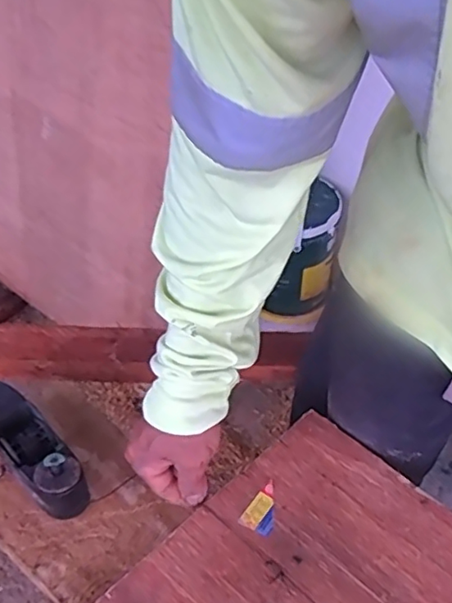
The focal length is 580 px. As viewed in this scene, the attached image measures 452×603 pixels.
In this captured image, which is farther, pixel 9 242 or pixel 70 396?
pixel 9 242

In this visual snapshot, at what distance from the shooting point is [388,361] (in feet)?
1.71

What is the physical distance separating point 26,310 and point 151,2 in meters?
0.79

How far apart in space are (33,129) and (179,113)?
897mm

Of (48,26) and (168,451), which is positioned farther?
(48,26)

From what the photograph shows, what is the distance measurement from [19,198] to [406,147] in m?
0.98

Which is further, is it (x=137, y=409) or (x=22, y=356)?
(x=137, y=409)

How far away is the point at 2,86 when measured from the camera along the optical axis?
3.807 feet

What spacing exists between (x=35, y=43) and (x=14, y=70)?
9.7 cm

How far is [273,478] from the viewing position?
0.52m

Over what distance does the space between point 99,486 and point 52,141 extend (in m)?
0.78

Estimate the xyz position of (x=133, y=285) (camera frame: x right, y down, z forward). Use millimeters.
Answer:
(-172, -25, 1126)

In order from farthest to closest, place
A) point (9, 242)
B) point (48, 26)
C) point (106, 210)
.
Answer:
point (9, 242), point (106, 210), point (48, 26)

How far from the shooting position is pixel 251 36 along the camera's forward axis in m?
0.28

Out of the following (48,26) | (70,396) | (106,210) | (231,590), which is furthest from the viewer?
(106,210)

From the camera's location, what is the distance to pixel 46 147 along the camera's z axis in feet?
3.77

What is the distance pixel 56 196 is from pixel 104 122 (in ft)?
0.74

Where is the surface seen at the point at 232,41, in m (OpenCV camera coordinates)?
(0.004, -0.114, 0.279)

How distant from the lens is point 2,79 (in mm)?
1153

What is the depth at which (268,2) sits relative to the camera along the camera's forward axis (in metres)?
0.26

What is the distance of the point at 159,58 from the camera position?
883 mm

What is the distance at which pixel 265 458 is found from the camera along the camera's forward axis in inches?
20.95

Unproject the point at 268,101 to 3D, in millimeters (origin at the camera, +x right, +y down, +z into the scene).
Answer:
(22, -94, 294)
